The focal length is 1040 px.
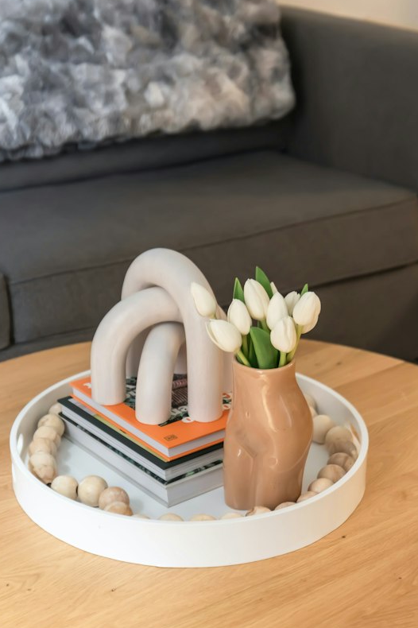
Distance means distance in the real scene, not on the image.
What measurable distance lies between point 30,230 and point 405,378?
890 mm

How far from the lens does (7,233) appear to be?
2.10 meters

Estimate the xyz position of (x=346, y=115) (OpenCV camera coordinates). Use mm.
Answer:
(332, -478, 2595)

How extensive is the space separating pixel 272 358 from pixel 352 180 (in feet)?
4.53

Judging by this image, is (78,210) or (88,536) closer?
(88,536)

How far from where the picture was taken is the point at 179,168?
2631mm

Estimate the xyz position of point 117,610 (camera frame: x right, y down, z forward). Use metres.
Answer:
(-0.09, 0.31, 1.04)

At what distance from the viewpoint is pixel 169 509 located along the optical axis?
49.0 inches

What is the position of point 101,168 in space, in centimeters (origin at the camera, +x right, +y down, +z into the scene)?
(-26, -35, 253)

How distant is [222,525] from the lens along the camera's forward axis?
1.11m

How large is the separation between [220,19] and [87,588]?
1.85m

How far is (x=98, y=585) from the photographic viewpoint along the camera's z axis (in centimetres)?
109

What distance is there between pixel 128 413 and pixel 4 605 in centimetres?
33

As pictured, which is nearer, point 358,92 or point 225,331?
point 225,331

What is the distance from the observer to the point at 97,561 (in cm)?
113

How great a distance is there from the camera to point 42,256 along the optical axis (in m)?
2.00

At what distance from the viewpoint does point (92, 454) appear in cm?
136

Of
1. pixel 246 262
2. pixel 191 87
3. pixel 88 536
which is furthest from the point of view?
pixel 191 87

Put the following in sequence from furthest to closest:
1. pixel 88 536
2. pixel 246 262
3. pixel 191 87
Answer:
pixel 191 87, pixel 246 262, pixel 88 536

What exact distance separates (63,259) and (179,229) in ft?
0.86

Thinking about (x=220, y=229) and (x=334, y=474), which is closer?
(x=334, y=474)

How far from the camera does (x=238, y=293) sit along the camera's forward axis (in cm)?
123

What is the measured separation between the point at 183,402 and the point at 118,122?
1.25 meters
